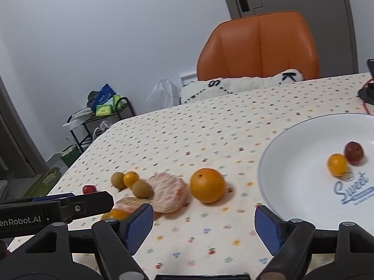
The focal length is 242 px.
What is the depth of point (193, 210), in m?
0.277
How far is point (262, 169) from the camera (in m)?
0.242
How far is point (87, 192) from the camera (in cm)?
34.9
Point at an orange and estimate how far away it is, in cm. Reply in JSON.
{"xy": [207, 185], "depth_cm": 26.4}
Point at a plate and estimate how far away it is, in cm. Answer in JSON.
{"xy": [299, 196], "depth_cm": 23.7}
